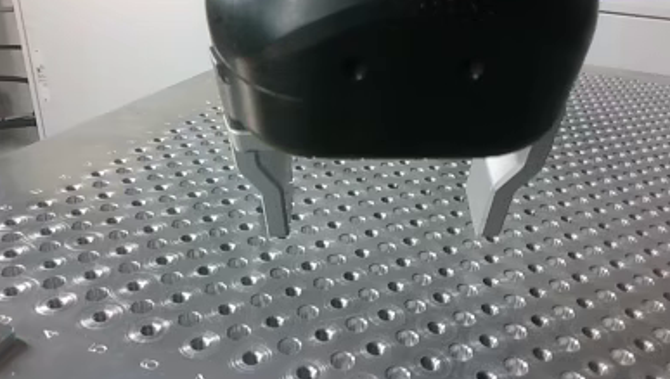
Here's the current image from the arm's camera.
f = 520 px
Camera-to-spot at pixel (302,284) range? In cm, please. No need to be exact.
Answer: 22
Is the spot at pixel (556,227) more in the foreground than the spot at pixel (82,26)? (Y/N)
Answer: Y.
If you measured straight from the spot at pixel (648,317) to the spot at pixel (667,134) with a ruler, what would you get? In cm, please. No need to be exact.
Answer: 30
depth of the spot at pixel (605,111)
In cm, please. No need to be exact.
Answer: 51
